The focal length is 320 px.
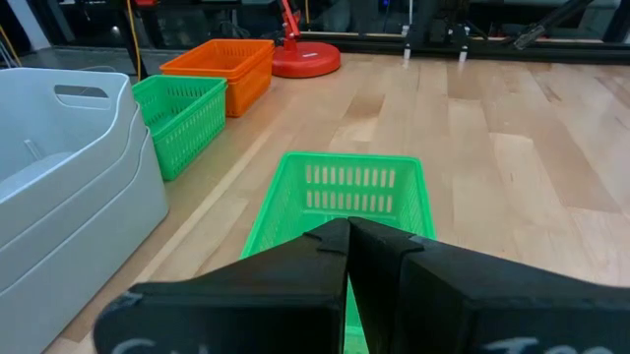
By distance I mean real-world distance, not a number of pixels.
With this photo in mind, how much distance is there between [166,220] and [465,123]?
0.39 metres

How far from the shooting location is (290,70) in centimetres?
57.9

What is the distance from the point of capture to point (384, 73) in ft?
1.95

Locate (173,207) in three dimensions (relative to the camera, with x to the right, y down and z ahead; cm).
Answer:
(-14.2, 2.8, 31.3)

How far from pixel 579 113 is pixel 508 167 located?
200 millimetres

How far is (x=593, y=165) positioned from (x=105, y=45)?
13.113 ft

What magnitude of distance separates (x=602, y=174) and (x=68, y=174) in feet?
1.55

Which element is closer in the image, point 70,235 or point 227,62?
point 70,235

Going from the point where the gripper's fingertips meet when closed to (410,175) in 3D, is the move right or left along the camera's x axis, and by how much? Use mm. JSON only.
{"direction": "right", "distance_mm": 64}

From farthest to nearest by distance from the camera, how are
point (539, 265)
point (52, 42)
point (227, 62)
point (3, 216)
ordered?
point (52, 42), point (227, 62), point (539, 265), point (3, 216)

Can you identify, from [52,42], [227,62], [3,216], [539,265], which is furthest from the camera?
[52,42]

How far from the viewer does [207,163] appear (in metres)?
0.37

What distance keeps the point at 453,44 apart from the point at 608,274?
53.5cm

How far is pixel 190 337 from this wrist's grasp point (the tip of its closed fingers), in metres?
0.08

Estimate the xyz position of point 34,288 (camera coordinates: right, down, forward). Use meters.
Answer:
(-0.170, 0.066, 0.189)

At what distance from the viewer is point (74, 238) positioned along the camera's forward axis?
207mm

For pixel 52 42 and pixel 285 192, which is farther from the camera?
pixel 52 42

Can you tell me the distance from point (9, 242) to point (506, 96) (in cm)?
58.6

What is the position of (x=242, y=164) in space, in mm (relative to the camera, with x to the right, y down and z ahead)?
(-86, -17, 367)

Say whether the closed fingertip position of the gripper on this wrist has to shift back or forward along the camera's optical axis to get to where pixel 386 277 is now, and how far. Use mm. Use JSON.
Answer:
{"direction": "back", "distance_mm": 42}

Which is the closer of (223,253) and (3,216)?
(3,216)

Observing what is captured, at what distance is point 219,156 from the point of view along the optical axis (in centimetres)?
38.2

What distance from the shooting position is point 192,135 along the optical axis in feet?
1.19

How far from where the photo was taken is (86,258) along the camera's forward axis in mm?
219

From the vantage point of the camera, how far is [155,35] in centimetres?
312.4

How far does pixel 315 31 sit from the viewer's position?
2.567ft

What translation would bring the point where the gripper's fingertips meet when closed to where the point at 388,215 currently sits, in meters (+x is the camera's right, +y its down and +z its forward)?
(0.051, 0.013, 0.169)
